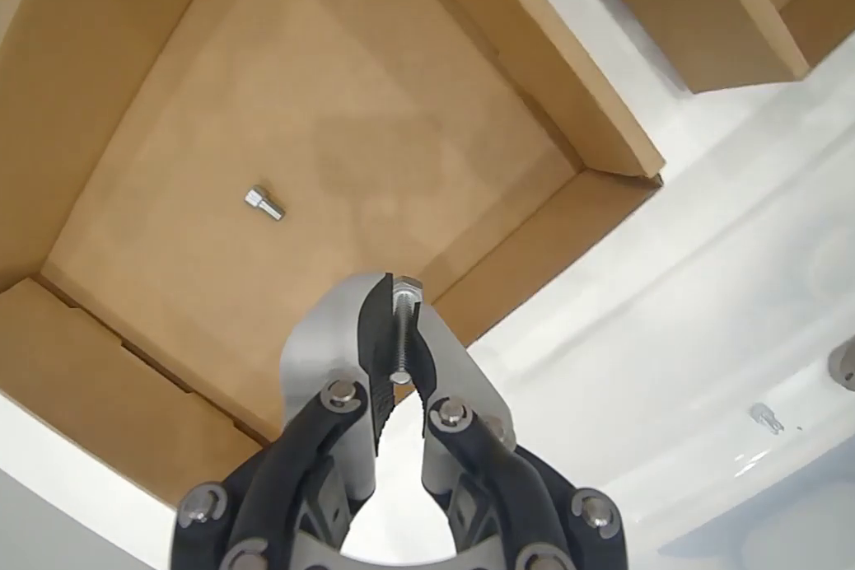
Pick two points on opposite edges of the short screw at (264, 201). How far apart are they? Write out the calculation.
Actual size ≈ 2.2 cm
Edges: (248, 192), (284, 212)
Size in the image = √((284 − 248)² + (212 − 192)²) = 41 px
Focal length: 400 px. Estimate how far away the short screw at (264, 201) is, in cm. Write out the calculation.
Depth = focal length × actual size ÷ size in the image = 400 × 2.2 ÷ 41 = 21.5 cm
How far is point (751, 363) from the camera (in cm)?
25.2
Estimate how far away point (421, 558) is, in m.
0.357
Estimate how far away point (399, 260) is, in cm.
23.8
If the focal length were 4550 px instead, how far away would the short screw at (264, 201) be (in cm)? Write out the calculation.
Depth = focal length × actual size ÷ size in the image = 4550 × 2.2 ÷ 41 = 244.1 cm
